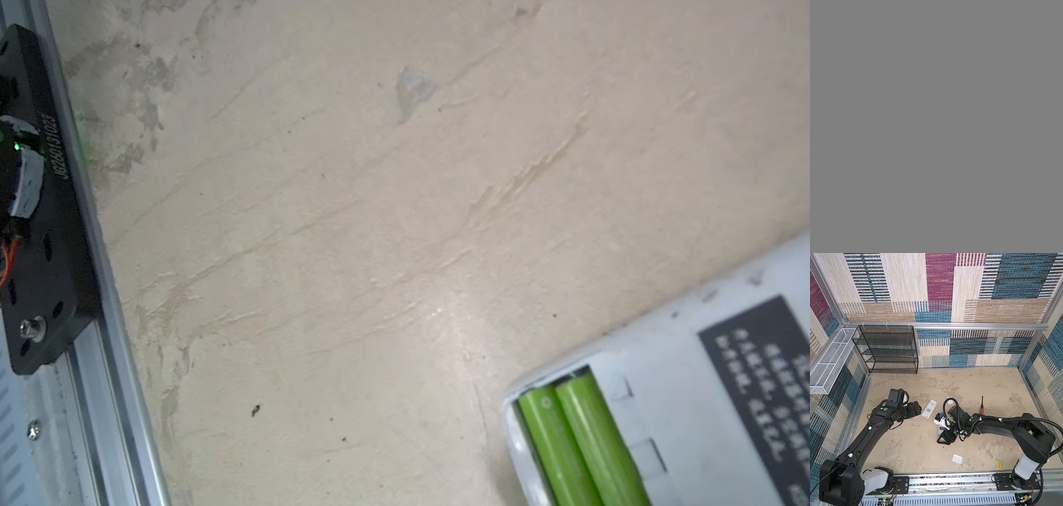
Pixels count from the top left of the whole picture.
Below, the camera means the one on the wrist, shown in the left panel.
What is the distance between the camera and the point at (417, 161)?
Around 15.7 centimeters.

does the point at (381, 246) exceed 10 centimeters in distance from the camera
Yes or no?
Yes.

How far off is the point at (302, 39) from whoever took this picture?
Around 19.9 centimeters.

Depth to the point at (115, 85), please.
Around 28.0 centimeters.

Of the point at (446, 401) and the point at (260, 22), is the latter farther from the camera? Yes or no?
Yes.

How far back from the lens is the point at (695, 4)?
Around 11.2 centimeters.

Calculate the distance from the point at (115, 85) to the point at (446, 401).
Around 24.7 centimeters.

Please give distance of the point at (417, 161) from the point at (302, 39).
Around 7.8 centimeters.

